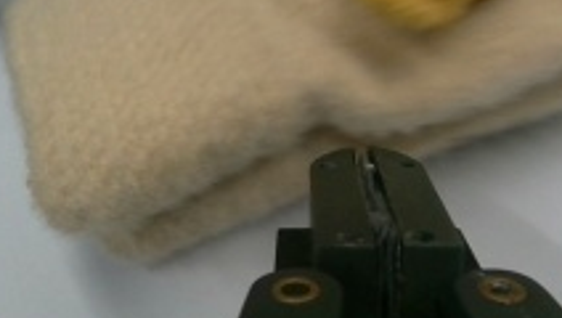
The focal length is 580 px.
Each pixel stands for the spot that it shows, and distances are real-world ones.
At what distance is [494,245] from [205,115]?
0.216 ft

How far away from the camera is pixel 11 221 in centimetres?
15.5

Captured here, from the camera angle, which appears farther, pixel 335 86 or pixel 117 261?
pixel 117 261

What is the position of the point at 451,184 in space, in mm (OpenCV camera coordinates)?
(39, 6, 128)

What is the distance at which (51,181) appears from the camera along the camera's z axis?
12.4 cm

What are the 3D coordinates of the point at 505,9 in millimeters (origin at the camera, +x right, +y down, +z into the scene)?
(49, -33, 124)

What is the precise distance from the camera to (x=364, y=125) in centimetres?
12.6

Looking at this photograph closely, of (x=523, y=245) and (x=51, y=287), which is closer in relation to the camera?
(x=523, y=245)

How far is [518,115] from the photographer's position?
13.2 cm

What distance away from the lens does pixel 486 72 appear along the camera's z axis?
0.12 m

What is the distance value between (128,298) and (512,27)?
4.19 inches

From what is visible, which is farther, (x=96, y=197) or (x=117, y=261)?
(x=117, y=261)

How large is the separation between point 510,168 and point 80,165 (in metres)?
0.10

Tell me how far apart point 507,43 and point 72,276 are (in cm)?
11.5

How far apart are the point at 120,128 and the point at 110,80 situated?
0.01 m

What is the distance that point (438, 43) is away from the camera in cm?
12.4

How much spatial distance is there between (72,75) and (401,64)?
74mm

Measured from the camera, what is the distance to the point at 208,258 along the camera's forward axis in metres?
0.14

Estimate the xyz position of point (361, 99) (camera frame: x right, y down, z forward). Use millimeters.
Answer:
(17, -13, 123)

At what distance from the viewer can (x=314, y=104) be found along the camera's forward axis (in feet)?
0.40

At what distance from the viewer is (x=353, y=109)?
0.12 m
